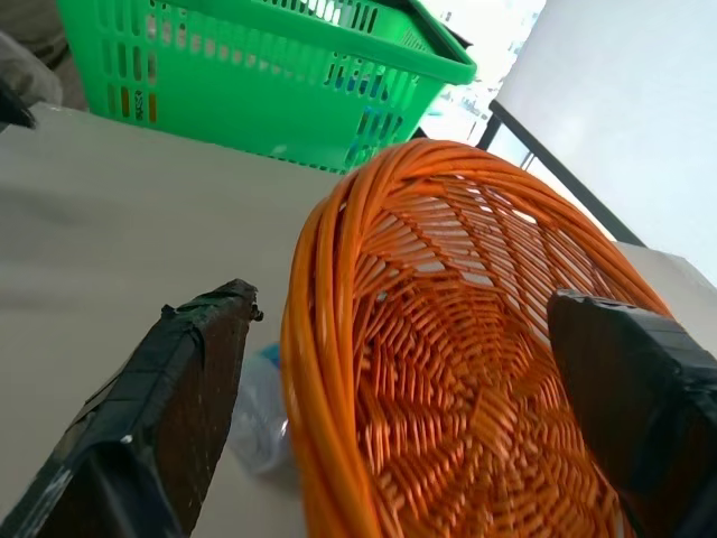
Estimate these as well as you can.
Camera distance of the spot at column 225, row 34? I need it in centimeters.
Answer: 33.6 cm
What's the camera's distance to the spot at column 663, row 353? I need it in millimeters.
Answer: 69 mm
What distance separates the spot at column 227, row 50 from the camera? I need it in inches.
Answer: 13.6 in
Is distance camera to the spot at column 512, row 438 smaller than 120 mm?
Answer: no
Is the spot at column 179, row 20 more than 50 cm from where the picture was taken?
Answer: no
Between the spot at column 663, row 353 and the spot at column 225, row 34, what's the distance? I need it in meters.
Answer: 0.361 m
